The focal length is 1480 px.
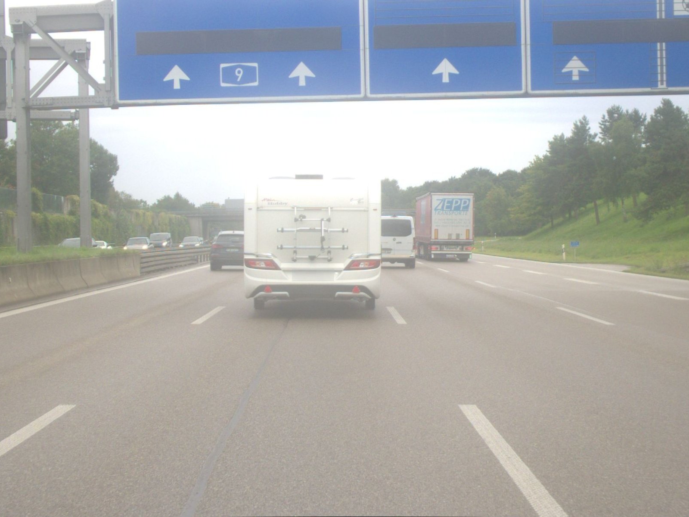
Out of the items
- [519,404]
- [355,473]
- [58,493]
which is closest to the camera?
[58,493]

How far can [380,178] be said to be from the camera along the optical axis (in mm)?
25250

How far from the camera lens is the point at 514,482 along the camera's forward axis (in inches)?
355

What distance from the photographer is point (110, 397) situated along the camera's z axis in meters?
13.7

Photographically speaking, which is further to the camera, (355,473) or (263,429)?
(263,429)

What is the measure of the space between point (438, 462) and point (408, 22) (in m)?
32.1

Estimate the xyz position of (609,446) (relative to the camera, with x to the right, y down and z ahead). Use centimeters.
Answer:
(190, 134, 1058)

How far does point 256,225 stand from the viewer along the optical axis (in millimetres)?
24901

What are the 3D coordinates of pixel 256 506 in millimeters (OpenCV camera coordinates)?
(-497, 1386, 8314)

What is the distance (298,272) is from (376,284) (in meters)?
1.33

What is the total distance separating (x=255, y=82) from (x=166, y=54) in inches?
103

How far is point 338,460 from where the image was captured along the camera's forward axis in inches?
394

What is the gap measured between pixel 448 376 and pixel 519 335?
268 inches

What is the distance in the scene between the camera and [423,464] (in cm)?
988

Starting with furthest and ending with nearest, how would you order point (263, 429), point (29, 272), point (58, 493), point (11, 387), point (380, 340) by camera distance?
point (29, 272)
point (380, 340)
point (11, 387)
point (263, 429)
point (58, 493)

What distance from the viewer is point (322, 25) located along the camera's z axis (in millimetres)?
40980

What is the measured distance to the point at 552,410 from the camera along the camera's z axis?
12.8 m

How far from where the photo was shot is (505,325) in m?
24.5

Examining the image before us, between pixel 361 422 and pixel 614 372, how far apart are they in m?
5.01

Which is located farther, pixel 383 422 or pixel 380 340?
pixel 380 340

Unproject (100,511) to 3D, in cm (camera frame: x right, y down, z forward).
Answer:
(-134, 138, 814)

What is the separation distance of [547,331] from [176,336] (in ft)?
19.4

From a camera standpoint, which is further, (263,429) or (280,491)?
(263,429)
